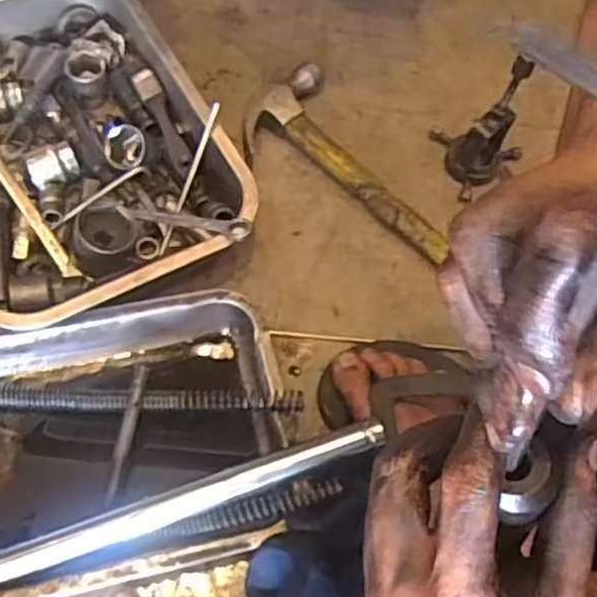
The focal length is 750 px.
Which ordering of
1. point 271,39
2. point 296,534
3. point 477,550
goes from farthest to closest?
point 271,39, point 296,534, point 477,550

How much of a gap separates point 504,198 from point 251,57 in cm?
69.5

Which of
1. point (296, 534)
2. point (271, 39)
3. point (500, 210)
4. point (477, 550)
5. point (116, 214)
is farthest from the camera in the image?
point (271, 39)

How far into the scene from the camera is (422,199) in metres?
0.761

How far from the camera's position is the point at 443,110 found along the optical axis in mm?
822

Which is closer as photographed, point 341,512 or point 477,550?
point 477,550

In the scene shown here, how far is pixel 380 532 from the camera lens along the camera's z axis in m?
0.261

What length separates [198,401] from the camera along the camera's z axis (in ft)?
1.963

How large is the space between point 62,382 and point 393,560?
16.90 inches

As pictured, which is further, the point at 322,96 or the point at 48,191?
the point at 322,96

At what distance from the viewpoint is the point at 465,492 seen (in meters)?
0.236

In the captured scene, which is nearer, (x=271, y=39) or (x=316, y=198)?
(x=316, y=198)

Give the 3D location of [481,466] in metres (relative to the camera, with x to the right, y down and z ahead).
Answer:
(0.057, 0.053, 0.237)

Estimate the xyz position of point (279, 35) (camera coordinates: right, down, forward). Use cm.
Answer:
(-2.2, -29.8, 86.2)

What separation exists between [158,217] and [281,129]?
0.185 metres

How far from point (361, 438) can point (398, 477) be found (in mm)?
305

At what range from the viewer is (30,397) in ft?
1.985

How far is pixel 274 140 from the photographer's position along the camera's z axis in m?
0.777

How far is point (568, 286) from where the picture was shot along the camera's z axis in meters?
0.170

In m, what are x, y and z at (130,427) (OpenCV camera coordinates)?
(-0.134, 0.103, 0.591)

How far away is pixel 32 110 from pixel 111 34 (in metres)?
0.132

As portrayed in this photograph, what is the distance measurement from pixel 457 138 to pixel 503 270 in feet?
2.065

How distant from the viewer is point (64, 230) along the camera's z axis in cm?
67.9
